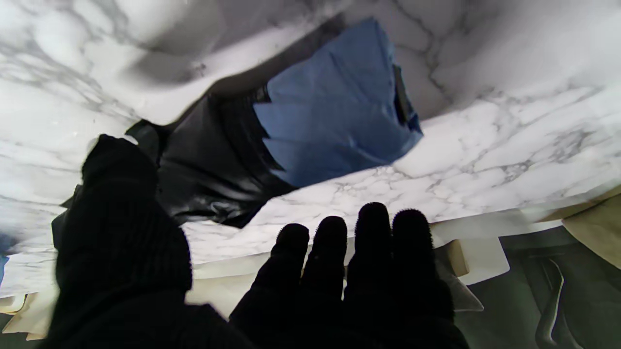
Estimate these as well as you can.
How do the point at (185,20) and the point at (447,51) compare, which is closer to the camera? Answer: That's the point at (185,20).
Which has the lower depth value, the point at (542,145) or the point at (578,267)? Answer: The point at (542,145), I think.
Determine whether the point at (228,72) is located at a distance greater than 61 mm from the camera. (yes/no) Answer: Yes
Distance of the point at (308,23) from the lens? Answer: Roughly 91 mm.
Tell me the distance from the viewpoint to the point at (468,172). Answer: I'd estimate 250 mm.
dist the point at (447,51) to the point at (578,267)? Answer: Roughly 852 mm in a straight line.
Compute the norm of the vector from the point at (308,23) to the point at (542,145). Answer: About 230 mm apart.
